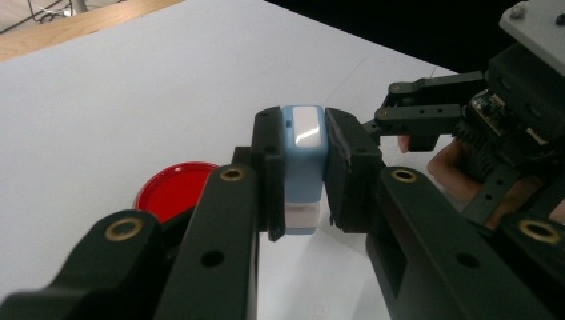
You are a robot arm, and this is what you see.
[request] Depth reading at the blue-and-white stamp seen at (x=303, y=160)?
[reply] 10.7cm from the camera.
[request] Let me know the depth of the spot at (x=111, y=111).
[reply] Roughly 27.6cm.
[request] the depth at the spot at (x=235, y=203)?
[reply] The camera is 6.9cm from the spot at (x=235, y=203).
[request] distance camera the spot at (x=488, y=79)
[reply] The spot at (x=488, y=79) sits about 15.9cm away.
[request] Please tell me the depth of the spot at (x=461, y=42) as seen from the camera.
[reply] Around 55.4cm.
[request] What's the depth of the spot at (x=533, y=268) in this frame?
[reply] 5.6cm or so.
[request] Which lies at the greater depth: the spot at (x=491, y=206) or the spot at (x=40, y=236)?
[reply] It would be the spot at (x=40, y=236).
